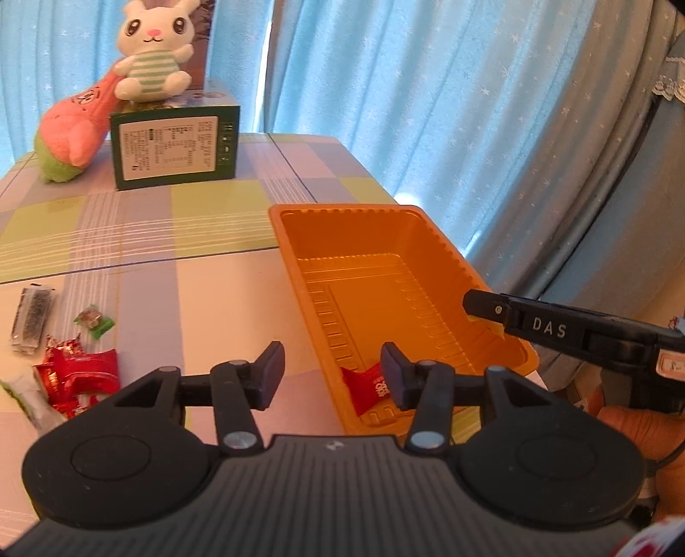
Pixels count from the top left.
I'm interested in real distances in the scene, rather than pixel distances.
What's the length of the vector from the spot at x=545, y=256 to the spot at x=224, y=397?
approx. 1334 mm
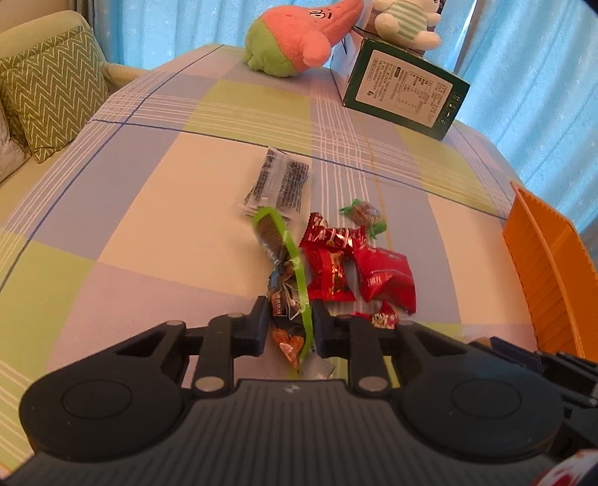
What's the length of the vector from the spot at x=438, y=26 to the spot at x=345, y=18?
approx. 286 mm
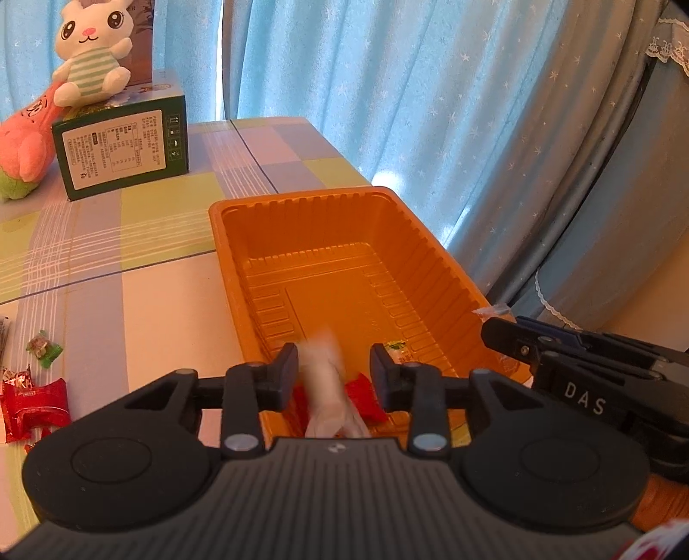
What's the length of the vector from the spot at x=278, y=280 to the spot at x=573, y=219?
approx. 1109 mm
